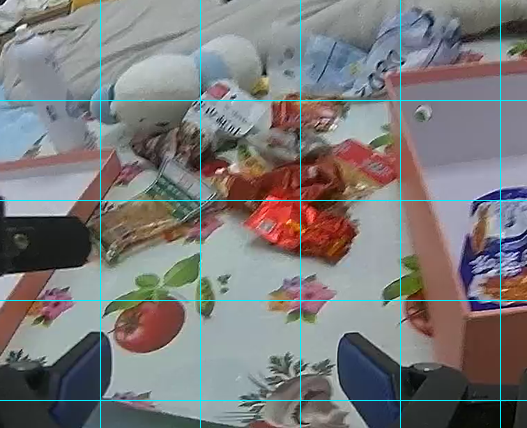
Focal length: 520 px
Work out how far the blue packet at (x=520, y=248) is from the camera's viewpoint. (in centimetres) approximately 40.5 centimetres
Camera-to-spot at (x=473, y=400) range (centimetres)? approximately 8.5 centimetres
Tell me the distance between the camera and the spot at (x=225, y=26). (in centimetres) approximately 84.3 centimetres
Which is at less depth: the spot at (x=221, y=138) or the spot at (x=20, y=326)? the spot at (x=20, y=326)
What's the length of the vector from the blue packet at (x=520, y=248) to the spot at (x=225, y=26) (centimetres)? approximately 62.7 centimetres
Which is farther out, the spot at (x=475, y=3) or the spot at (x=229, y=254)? the spot at (x=475, y=3)
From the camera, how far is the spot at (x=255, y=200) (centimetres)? approximately 54.1 centimetres
